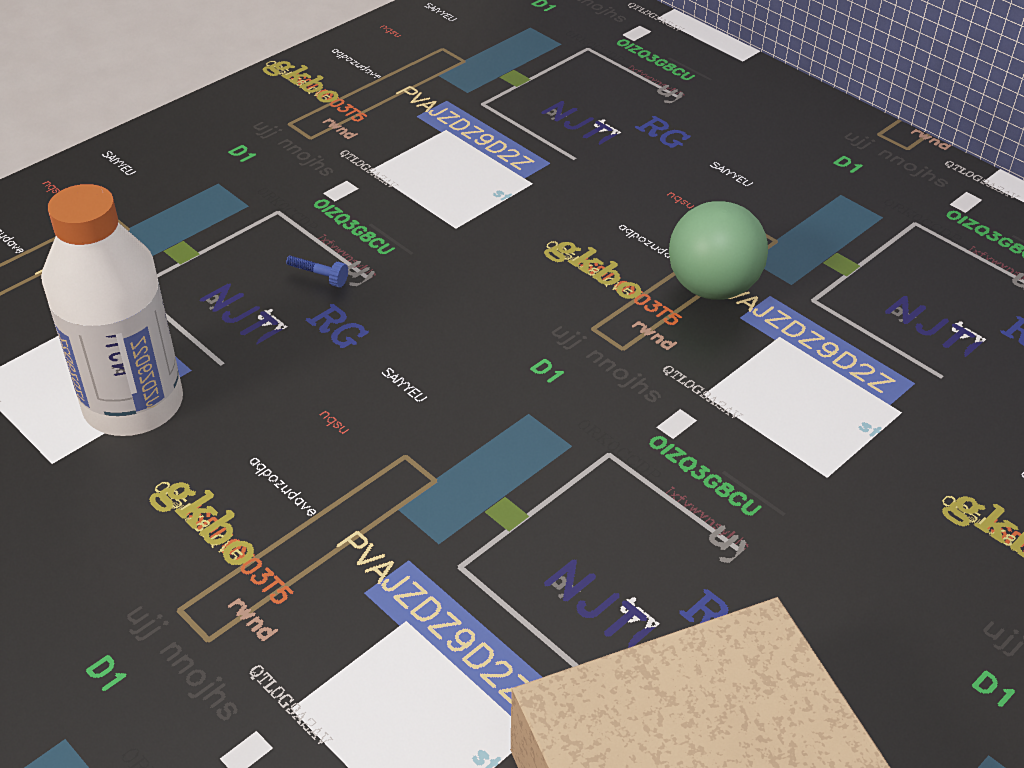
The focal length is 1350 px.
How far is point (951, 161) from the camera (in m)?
0.90
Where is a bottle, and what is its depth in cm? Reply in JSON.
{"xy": [109, 316], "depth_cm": 65.5}
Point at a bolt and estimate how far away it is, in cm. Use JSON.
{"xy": [332, 272], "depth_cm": 79.0}
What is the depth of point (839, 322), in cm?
78.3
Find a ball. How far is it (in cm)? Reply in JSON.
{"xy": [718, 250], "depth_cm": 75.5}
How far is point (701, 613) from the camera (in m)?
0.64
